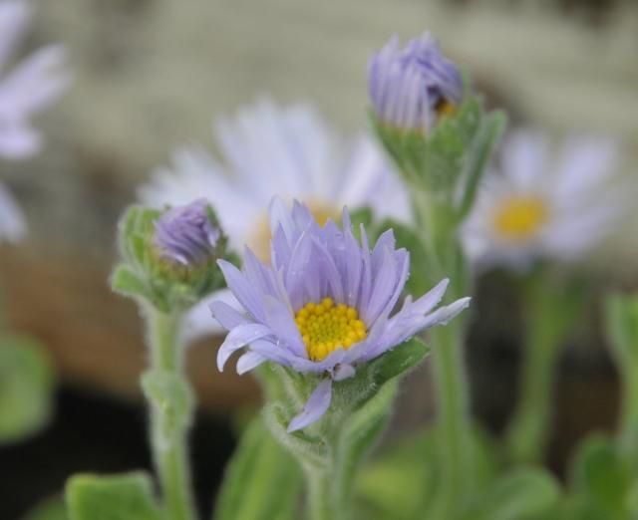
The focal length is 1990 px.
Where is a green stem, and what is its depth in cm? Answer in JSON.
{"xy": [449, 357], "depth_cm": 23.1}
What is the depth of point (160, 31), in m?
0.377
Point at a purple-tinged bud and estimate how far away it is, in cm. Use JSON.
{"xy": [413, 84], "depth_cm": 20.7}
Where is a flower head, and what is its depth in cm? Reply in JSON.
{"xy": [280, 172], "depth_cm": 28.9}
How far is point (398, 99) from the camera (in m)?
0.210
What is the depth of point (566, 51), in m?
0.336
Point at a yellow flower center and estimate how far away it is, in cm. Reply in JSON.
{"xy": [264, 228], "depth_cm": 29.3}
